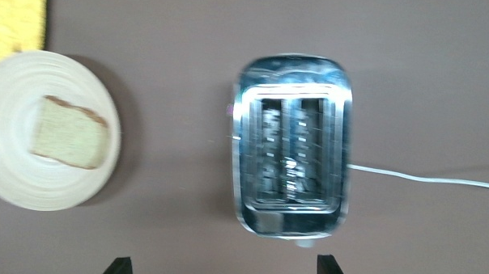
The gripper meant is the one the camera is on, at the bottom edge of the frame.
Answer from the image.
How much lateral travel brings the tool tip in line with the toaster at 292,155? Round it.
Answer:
right: 7 cm
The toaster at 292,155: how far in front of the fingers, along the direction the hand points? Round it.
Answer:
approx. 25 cm
